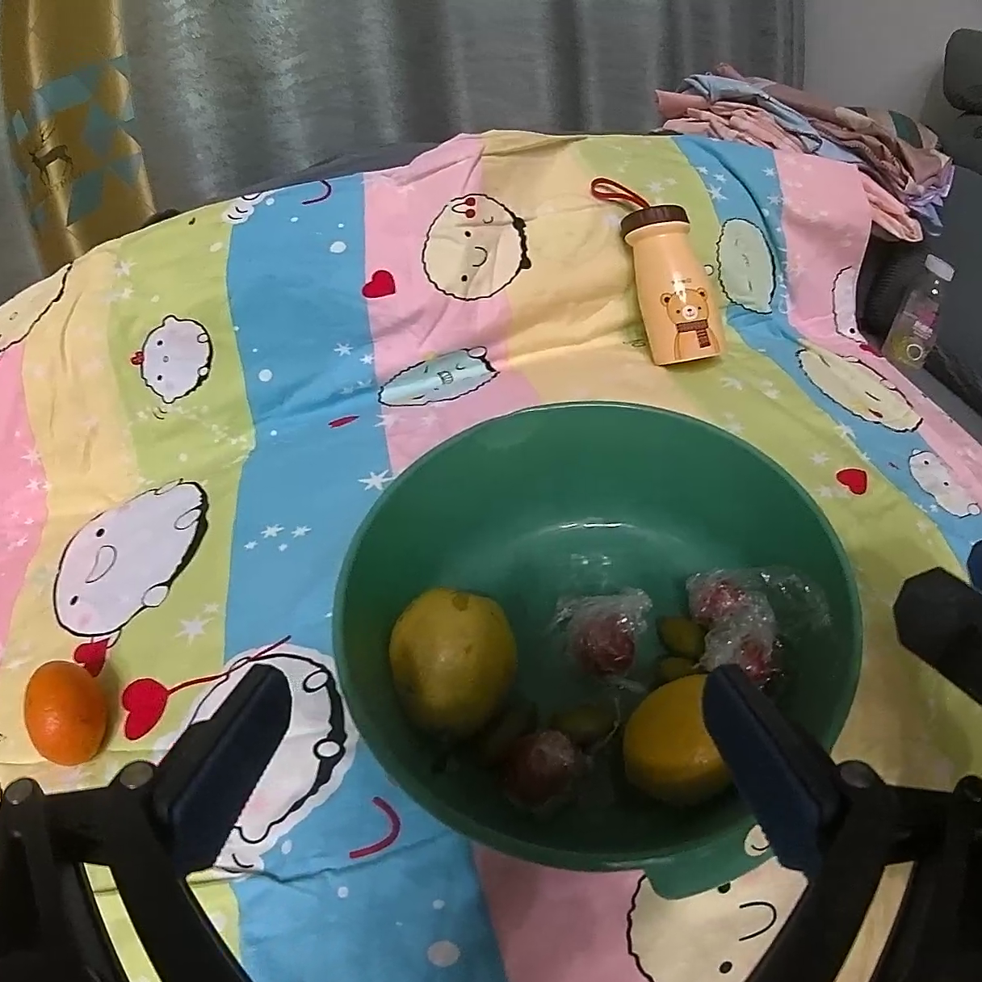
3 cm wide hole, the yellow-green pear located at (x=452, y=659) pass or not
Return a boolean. false
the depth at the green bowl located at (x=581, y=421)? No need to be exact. Around 25 cm.
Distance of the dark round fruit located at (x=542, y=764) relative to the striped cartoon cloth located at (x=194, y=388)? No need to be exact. About 41 cm.
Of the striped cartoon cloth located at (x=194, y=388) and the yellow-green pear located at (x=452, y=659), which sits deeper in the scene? That's the striped cartoon cloth.
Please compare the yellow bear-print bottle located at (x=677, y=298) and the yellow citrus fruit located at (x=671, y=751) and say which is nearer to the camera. Going with the yellow citrus fruit.
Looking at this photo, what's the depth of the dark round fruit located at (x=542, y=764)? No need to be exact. Approximately 18 cm.
